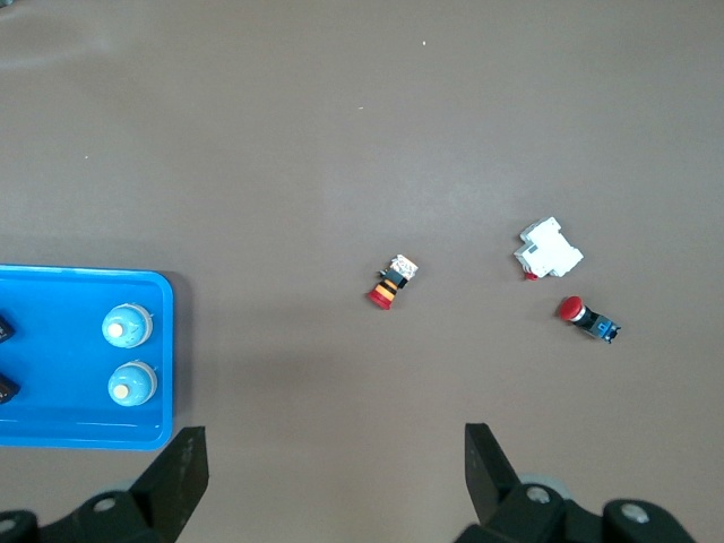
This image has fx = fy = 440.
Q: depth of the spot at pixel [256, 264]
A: 643 mm
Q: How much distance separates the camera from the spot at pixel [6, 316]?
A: 647 mm
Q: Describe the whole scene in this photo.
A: Seen from above, a plain grey-brown surface holds a few small items, including a white one and two small multicoloured ones with red ends. On the left is a blue tray with two light blue, white-tipped objects and parts of two black items. Black gripper fingers reach in from the bottom edge.
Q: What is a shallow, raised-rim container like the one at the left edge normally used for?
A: It is normally used for holding or carrying small items together.
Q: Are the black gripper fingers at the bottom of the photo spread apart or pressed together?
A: They are spread apart.
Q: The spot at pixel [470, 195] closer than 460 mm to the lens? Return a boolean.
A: False
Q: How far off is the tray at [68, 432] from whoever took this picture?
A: 645 mm
